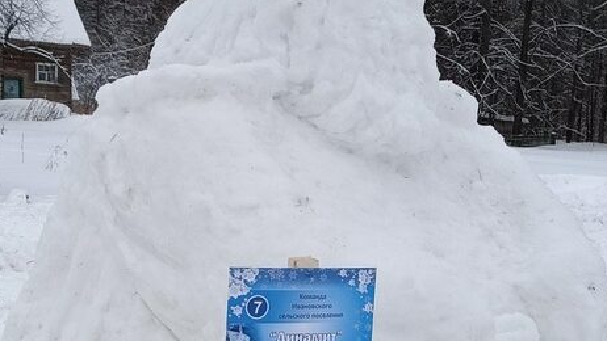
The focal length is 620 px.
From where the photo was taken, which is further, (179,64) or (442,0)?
(442,0)

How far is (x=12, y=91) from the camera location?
96.7ft

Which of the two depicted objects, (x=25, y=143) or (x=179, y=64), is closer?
(x=179, y=64)

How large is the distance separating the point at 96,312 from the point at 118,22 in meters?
38.5

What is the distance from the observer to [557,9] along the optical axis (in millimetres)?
25346

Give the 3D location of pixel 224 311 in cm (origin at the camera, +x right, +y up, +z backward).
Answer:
(-29, -50, -225)

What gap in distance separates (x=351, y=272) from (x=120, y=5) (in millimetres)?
41076

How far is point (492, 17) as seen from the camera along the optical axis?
68.5 ft

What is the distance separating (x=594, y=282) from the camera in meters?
2.72

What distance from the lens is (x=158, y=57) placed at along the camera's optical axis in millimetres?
3125

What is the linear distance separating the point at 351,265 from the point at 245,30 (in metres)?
1.21

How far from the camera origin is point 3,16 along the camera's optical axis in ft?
59.2

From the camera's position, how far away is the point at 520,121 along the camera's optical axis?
71.3ft

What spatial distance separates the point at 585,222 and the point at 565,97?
23.7m

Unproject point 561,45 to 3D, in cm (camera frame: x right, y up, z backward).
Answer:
(1039, 511, -2585)

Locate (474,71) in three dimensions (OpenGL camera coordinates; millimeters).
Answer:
(5453, 3198, -20284)

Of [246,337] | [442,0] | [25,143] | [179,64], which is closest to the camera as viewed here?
[246,337]

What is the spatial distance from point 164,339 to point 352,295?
0.86 meters

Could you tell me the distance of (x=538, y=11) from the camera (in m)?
25.0

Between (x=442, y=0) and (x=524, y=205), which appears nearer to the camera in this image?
(x=524, y=205)

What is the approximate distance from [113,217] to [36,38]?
26882 millimetres

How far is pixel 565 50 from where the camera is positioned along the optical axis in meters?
25.9

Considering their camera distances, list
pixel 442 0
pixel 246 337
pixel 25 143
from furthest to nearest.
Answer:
pixel 442 0 > pixel 25 143 > pixel 246 337
